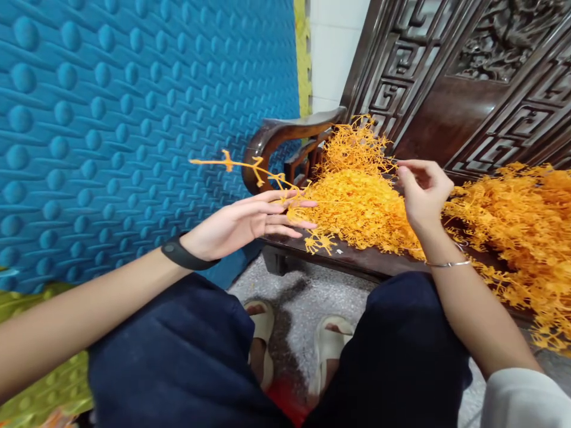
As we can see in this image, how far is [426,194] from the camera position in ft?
0.693

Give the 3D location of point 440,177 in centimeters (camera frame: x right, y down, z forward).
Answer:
(19.3, -6.0, 20.7)

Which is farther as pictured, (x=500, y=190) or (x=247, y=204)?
(x=500, y=190)

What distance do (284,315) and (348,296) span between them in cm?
22.0

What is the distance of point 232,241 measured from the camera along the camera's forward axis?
0.210 m

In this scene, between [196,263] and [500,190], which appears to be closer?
[196,263]

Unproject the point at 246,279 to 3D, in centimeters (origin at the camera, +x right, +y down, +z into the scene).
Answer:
(-12.7, 29.6, 67.1)

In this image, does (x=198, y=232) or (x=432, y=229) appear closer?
(x=198, y=232)

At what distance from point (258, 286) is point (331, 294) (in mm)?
249

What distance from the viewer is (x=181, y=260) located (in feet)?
0.615

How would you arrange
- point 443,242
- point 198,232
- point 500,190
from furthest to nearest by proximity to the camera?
point 500,190 → point 443,242 → point 198,232

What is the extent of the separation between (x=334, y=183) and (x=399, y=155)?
1.166 ft

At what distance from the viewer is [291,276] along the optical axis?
670 millimetres

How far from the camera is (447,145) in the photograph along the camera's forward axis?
1.622 feet

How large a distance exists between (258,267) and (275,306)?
6.86 inches

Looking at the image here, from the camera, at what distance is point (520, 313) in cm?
29.1

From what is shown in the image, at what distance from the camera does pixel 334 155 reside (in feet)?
1.625

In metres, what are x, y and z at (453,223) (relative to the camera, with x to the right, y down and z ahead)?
(0.447, 0.034, 0.435)

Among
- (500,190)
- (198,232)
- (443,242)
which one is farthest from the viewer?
(500,190)

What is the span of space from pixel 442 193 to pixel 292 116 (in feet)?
1.628

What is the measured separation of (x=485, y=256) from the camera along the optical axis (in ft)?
1.207

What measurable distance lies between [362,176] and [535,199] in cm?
38.6

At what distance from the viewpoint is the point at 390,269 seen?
1.152ft
